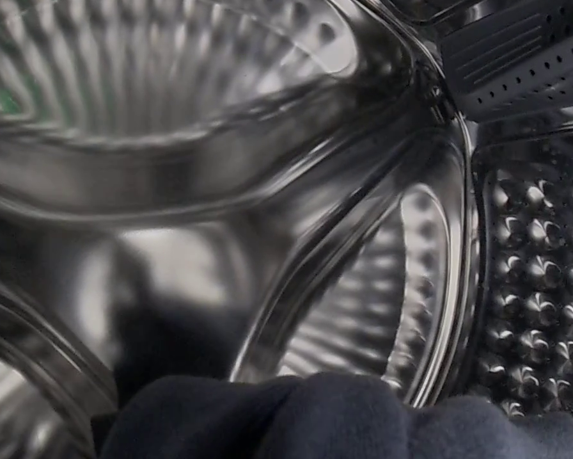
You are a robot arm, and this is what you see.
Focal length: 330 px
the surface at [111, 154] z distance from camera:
5.4 in
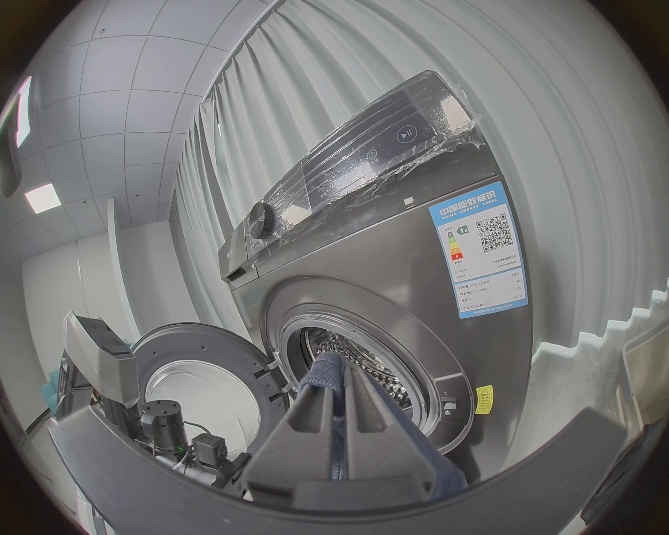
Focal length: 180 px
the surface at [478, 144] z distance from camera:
4.0 in
